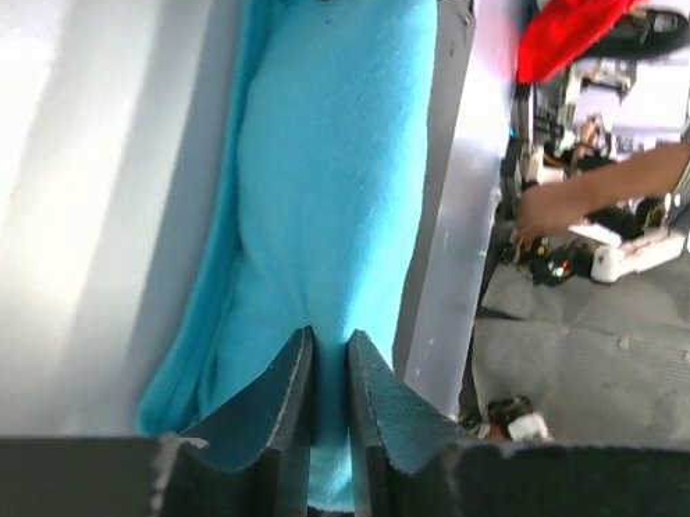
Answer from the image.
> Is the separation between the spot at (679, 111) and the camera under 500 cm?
Yes.
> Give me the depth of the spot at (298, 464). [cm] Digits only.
10.1
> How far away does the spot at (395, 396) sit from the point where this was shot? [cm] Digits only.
9.6
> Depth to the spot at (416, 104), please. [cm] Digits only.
15.4
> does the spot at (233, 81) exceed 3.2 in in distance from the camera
Yes.
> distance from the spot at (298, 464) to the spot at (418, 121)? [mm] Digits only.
98
